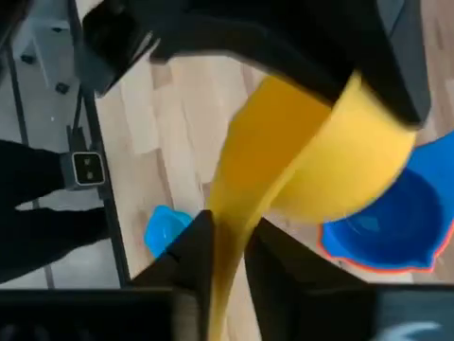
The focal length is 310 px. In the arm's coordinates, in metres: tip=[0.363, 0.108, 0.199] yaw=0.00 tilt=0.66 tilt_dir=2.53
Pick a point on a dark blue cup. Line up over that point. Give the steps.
Dark blue cup: at (389, 223)
Where the gripper would land: (331, 190)
Error right in the picture ≈ 0.046 m
Error up in the picture ≈ -0.021 m
Picture right, in the arm's axes = (cos(yaw), sin(yaw)) = (cos(0.00), sin(0.00)) = (1.000, 0.000)
Picture up, in the arm's axes = (-sin(yaw), cos(yaw)) = (0.000, 1.000)
Move = error right × picture right + error up × picture up = 0.046 × (1.000, 0.000) + (-0.021) × (0.000, 1.000) = (0.046, -0.021) m
Target = tip + move = (0.363, 0.108) + (0.046, -0.021) = (0.409, 0.087) m
Distance to move = √(0.046² + (-0.021)²) = 0.051 m
Lined up already (within 0.02 m)? 0.051 ≥ 0.02, so no
